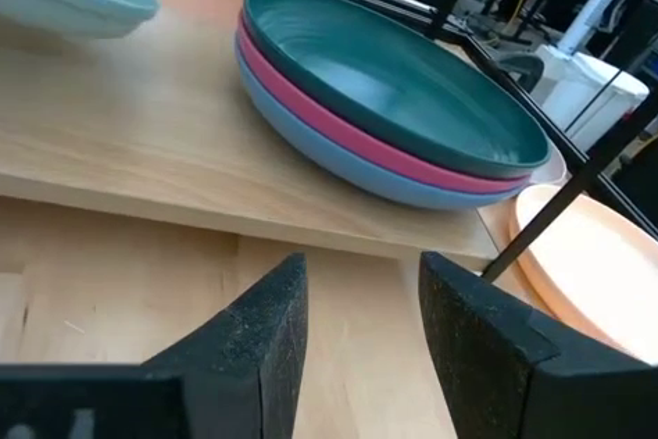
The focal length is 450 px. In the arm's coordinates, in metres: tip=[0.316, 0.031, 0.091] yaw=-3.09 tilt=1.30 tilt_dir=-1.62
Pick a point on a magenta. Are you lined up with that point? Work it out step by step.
Magenta: at (360, 141)
Spot straight below the gripper: (289, 393)
Gap right in the picture: about 0.010 m
Gap up in the picture: about 0.093 m
Picture right, in the arm's axes = (cos(yaw), sin(yaw)) = (cos(-3.09), sin(-3.09)) = (-0.999, -0.052)
Picture up, in the arm's axes = (-sin(yaw), cos(yaw)) = (0.052, -0.999)
Move = gap right * picture right + gap up * picture up = 0.010 * (-0.999, -0.052) + 0.093 * (0.052, -0.999) = (-0.005, -0.093) m
New position = tip + move = (0.316, 0.031) + (-0.005, -0.093) = (0.311, -0.062) m
Length of the move = sqrt((-0.005)^2 + (-0.093)^2) = 0.093 m
Lined up (within 0.02 m)? 0.093 >= 0.02, so no
